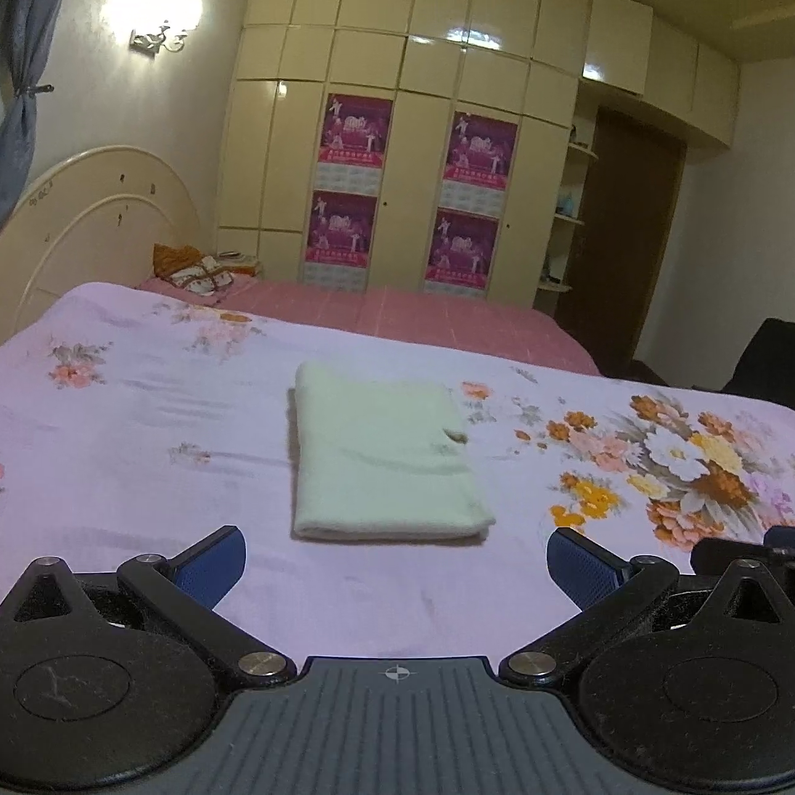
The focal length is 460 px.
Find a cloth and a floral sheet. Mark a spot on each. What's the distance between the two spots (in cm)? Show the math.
Cloth: at (382, 460), depth: about 47.0 cm
Floral sheet: at (128, 426), depth: about 43.4 cm
Offset in the image plane: about 27.4 cm
Depth offset = 47.0 - 43.4 = 3.6 cm
Total distance = sqrt(offset in the image plane^2 + depth offset^2) = sqrt(27.4^2 + 3.6^2) = 27.6 cm
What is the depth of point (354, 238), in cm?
250.4
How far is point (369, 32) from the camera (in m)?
1.82
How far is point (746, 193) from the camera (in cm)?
207.9
